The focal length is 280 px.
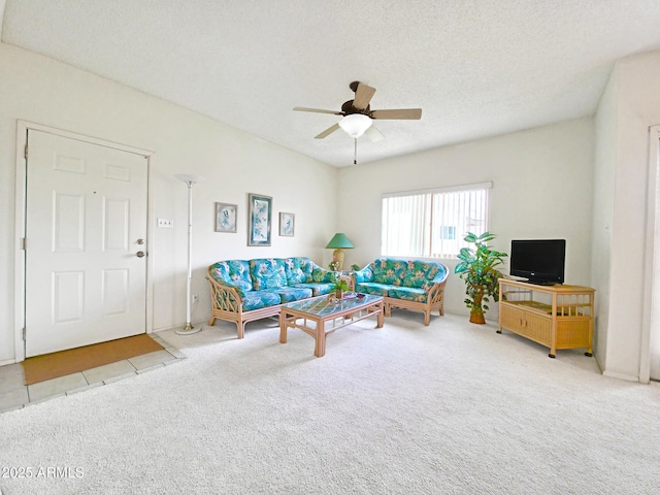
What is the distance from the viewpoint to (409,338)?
338 cm

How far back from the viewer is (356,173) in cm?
588

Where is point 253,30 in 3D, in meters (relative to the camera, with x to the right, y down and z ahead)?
(-0.60, -1.69, 2.16)

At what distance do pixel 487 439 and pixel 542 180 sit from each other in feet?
12.0

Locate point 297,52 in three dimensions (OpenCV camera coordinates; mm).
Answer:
(-280, -1686, 2391)

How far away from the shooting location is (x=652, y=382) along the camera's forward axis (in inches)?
93.7

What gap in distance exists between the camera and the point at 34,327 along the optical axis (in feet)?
8.60

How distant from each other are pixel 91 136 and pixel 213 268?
6.22ft

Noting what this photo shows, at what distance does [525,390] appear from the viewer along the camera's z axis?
7.28ft

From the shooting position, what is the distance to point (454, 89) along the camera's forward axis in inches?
115

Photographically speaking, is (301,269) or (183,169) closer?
(183,169)

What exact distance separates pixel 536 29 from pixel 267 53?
6.97ft

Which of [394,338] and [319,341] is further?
[394,338]

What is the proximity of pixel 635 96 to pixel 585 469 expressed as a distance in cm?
294

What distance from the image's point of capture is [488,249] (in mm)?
4094

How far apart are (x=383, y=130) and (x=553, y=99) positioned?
6.40 feet

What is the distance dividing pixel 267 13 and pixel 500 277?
4.00 m

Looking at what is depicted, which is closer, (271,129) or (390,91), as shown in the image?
(390,91)

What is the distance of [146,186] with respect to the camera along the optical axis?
3.32 meters

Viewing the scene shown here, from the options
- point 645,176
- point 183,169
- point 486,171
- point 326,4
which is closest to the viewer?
point 326,4

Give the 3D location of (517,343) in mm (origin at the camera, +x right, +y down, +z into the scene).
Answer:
(2190, 1128, 3242)

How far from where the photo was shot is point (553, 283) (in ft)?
10.5

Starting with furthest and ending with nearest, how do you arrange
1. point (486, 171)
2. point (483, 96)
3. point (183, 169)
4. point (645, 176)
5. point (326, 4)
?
point (486, 171), point (183, 169), point (483, 96), point (645, 176), point (326, 4)
